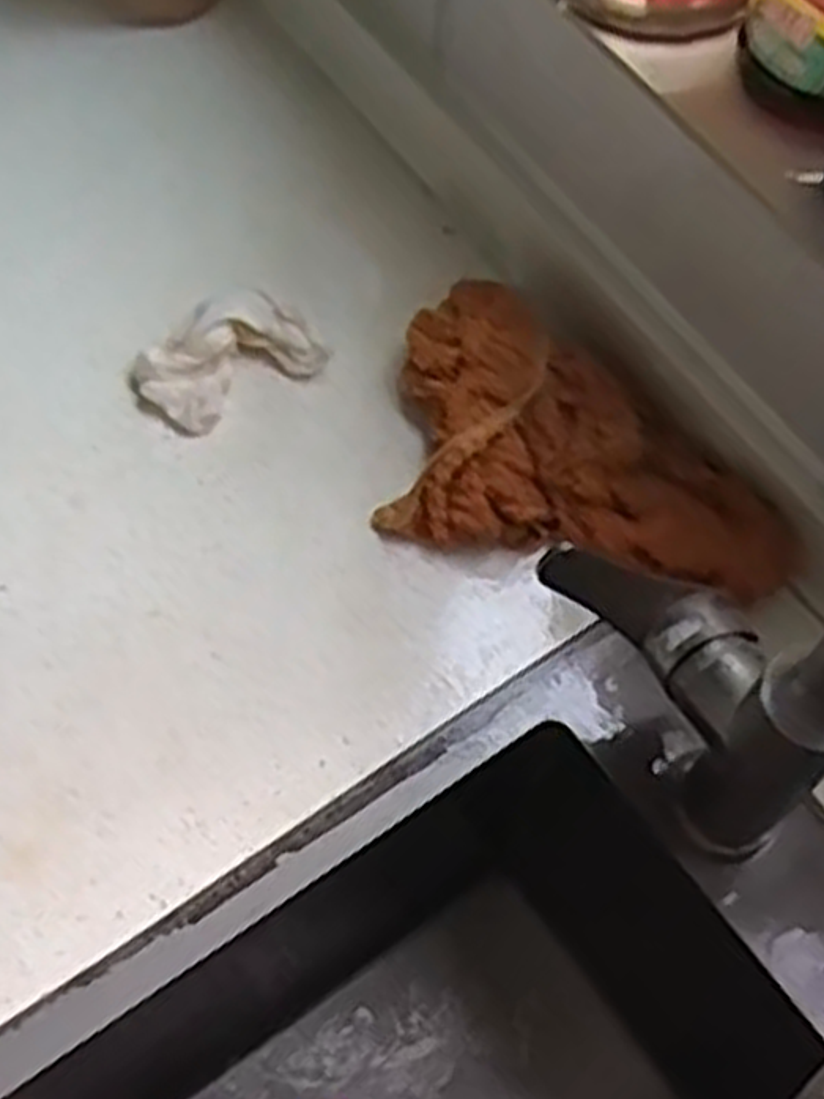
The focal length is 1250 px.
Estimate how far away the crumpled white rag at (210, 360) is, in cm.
60.7
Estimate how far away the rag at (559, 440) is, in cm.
58.7
